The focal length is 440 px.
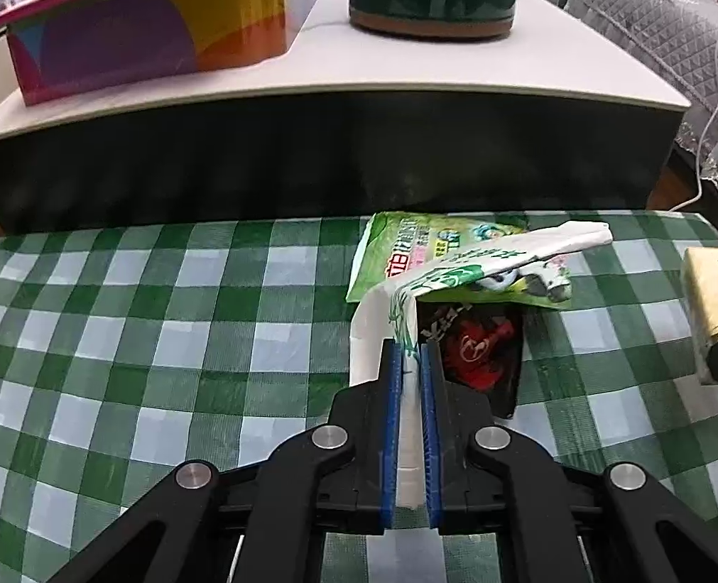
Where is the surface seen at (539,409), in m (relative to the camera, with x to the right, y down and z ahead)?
(0.089, 0.062, 0.203)

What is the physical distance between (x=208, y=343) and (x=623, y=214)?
307 millimetres

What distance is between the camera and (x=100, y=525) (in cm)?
16.7

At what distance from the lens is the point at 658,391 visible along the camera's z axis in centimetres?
19.9

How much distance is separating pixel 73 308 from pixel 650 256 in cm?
40.8

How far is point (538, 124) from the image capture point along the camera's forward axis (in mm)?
245

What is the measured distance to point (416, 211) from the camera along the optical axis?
0.300 metres

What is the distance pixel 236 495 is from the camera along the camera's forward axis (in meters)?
0.070

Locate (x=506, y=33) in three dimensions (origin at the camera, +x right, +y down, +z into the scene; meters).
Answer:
(0.120, -0.216, 0.305)

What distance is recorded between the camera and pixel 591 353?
0.724ft

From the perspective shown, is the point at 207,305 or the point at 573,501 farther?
the point at 207,305

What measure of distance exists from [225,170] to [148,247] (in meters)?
0.081

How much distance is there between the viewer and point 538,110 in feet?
0.781

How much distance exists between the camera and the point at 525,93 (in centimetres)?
23.0

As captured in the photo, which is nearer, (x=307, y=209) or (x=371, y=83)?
(x=371, y=83)

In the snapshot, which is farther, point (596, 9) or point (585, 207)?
point (596, 9)

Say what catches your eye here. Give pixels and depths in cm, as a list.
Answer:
- green checked tablecloth (92, 348): 23.5 cm
- low white-topped cabinet (483, 63): 25.2 cm
- colourful tin (158, 22): 22.3 cm

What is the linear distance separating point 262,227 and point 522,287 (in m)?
0.176
